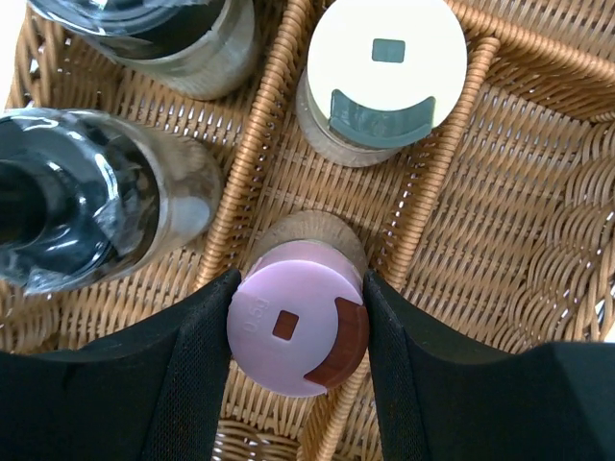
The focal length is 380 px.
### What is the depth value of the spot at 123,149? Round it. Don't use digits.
five inches

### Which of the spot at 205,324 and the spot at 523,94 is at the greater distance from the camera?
the spot at 523,94

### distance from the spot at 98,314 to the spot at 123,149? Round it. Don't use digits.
six inches

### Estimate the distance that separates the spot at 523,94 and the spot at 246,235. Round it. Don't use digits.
seven inches

